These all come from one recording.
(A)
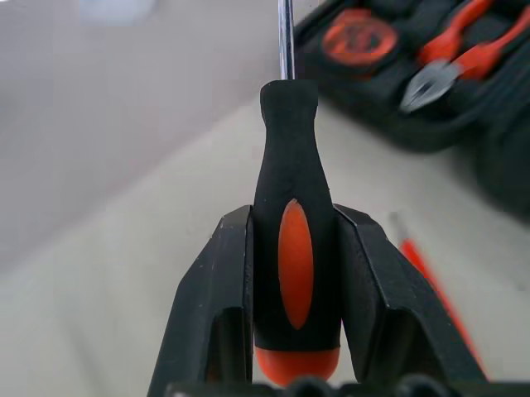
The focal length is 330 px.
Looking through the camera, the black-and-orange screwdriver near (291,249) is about 7.7 cm away.
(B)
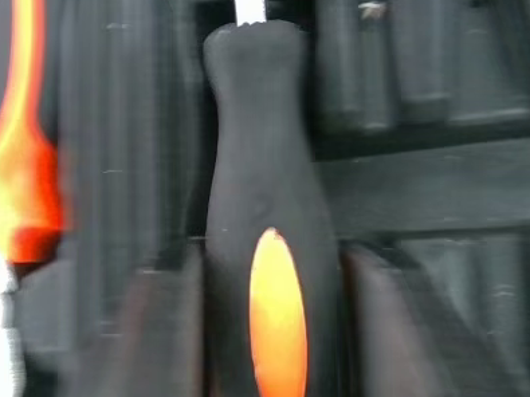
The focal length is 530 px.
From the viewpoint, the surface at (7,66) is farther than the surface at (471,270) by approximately 2.0 cm.
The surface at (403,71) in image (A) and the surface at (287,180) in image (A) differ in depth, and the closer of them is the surface at (287,180) in image (A).
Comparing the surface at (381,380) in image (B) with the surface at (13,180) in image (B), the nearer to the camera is the surface at (381,380) in image (B).
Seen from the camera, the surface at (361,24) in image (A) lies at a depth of 22.0 cm.
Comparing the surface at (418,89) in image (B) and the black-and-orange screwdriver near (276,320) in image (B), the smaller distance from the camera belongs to the black-and-orange screwdriver near (276,320) in image (B).
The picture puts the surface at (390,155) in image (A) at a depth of 19.3 cm.
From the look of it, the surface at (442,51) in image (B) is 10.0 cm from the camera.
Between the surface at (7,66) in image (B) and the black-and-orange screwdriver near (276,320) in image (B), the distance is 8.8 cm.
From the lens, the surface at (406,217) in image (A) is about 16.9 cm away.
